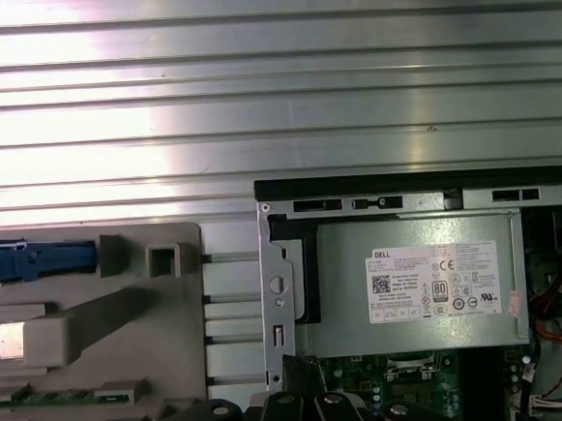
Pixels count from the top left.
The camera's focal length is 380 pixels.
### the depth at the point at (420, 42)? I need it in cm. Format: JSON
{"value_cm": 39.0}

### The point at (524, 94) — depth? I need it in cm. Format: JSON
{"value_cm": 38.9}

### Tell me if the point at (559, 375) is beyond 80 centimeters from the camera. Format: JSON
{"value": false}

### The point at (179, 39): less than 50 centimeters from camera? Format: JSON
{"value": true}

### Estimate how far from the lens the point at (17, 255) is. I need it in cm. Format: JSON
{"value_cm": 22.9}

